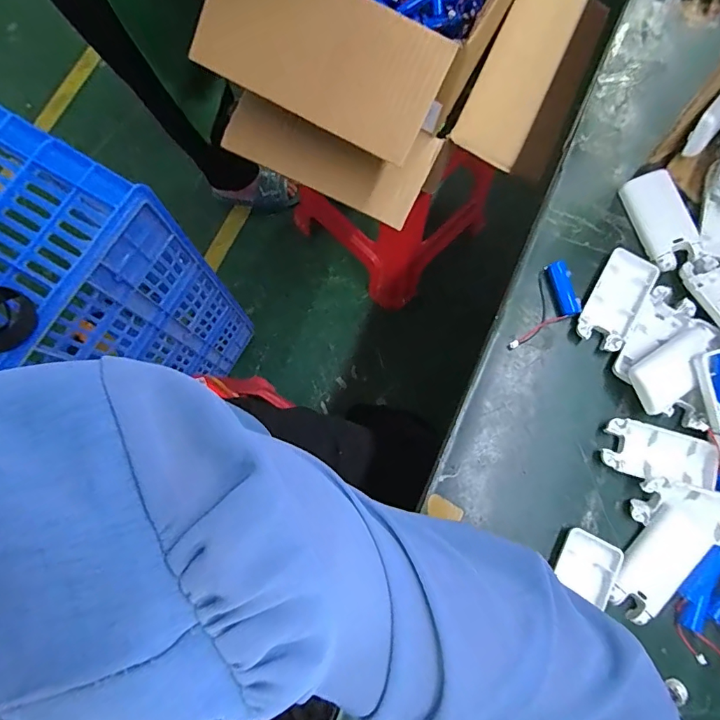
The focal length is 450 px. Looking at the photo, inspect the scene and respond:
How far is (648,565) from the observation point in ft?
1.159

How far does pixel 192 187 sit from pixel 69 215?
77.4cm

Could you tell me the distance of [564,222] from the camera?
0.431m

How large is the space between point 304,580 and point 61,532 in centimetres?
6.2

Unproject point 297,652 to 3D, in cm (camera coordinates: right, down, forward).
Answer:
(-1.8, 8.5, 13.0)

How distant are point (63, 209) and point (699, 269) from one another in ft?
2.210

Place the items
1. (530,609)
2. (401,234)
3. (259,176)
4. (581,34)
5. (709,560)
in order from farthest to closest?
1. (259,176)
2. (401,234)
3. (581,34)
4. (709,560)
5. (530,609)

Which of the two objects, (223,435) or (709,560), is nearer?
(223,435)

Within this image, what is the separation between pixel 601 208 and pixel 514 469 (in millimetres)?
264

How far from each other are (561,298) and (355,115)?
0.309 meters

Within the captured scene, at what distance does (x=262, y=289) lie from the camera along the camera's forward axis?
1.191 m

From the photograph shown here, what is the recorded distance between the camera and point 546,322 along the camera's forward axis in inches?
16.19

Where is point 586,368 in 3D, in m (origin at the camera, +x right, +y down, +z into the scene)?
(0.206, 0.008, 0.407)

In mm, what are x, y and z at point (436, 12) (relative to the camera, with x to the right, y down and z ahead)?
(99, -448, 593)

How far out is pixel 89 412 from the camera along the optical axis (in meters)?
0.128

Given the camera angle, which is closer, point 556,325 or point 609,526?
point 609,526

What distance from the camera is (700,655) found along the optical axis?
34.9 centimetres

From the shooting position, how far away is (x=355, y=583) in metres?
0.151

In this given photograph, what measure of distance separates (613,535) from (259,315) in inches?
38.27

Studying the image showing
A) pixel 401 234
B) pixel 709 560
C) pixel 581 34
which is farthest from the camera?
pixel 401 234

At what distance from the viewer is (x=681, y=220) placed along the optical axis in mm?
405

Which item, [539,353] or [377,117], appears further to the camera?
[377,117]

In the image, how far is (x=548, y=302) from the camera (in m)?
0.412
